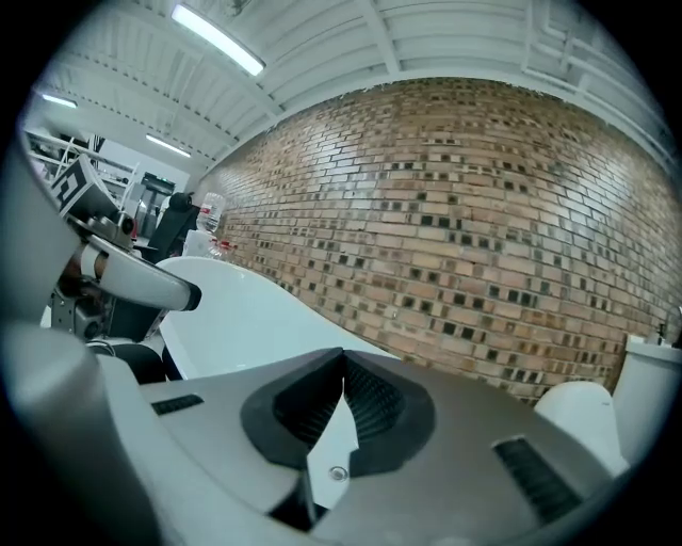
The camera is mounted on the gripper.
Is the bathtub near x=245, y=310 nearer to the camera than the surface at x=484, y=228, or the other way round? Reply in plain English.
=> Looking at the surface at x=484, y=228 and the bathtub near x=245, y=310, what sits nearer the lens is the surface at x=484, y=228.
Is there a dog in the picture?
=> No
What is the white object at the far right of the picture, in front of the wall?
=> It looks like a white toilet with a tank.
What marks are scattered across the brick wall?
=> Dark, squarish patches
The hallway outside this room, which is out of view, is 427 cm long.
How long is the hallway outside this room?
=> 427 cm
